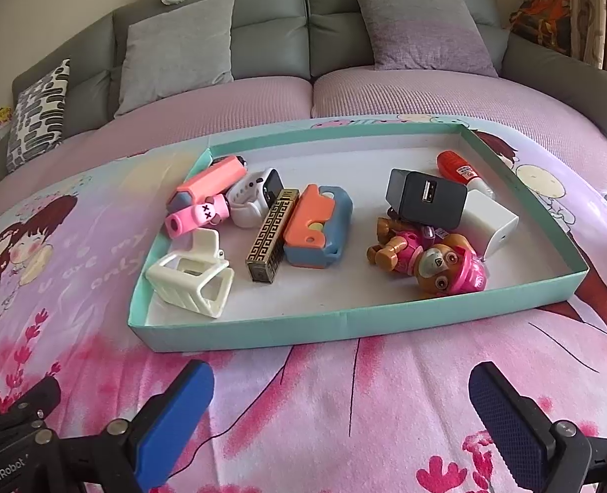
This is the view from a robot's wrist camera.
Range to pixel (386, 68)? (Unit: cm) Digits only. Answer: 73
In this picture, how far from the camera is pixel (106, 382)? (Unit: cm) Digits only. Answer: 15
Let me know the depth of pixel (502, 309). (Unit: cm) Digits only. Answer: 15
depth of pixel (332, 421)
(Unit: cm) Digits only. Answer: 13
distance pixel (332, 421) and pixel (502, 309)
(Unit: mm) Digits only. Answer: 113
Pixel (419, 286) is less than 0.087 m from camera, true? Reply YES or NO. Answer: NO
